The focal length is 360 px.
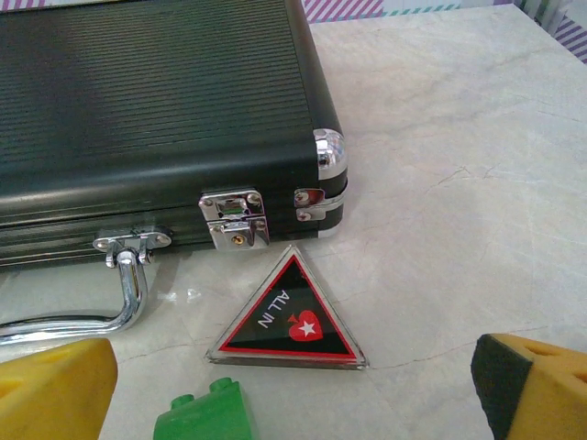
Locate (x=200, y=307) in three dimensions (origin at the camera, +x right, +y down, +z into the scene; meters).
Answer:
(-0.044, 0.042, 0.176)

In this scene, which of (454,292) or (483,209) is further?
(483,209)

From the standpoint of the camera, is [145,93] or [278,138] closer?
[278,138]

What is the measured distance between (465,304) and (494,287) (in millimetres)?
19

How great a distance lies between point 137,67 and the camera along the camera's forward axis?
0.647ft

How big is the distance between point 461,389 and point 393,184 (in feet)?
0.388

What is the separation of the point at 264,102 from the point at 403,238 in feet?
0.333

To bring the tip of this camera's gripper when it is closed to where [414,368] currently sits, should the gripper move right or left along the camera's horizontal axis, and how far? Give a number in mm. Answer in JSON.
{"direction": "right", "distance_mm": 52}

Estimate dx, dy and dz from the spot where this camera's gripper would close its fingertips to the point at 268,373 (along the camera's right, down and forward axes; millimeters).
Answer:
(-11, 30, 62)

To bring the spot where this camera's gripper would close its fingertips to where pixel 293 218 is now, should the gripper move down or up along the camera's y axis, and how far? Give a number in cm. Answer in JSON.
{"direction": "up", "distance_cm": 3.6}

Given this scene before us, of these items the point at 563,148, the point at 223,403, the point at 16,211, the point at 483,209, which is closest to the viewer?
the point at 223,403

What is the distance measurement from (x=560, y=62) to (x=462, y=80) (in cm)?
8.8

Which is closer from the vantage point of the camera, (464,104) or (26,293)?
(26,293)

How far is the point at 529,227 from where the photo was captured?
19.4 cm

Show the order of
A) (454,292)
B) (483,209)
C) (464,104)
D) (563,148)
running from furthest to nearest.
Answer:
(464,104)
(563,148)
(483,209)
(454,292)

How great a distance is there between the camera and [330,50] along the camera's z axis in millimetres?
334

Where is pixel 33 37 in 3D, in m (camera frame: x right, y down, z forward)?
(-0.165, -0.119, 0.230)

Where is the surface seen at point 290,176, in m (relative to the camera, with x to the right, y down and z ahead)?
(0.000, -0.019, 0.150)

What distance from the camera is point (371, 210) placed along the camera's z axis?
20.9 centimetres

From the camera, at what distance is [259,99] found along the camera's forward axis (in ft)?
0.557

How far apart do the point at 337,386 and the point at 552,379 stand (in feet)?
0.317

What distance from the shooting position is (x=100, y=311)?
0.177 meters

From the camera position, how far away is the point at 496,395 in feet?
0.275

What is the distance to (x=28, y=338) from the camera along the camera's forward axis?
167mm

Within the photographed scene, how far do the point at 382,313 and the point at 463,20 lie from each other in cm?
33.6

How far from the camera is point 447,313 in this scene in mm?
167

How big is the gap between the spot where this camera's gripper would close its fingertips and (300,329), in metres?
0.067
